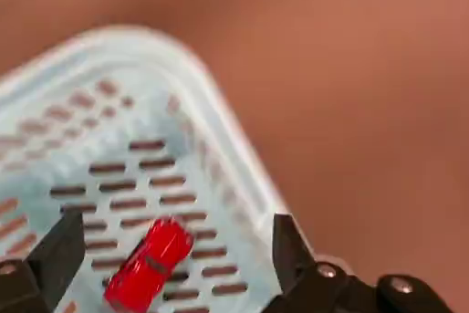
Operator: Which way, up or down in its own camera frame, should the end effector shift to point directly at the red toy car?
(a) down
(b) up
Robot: a
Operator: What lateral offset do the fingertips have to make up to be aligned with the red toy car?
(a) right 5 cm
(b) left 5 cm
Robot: b
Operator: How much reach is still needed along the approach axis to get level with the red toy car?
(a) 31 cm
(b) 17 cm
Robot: b
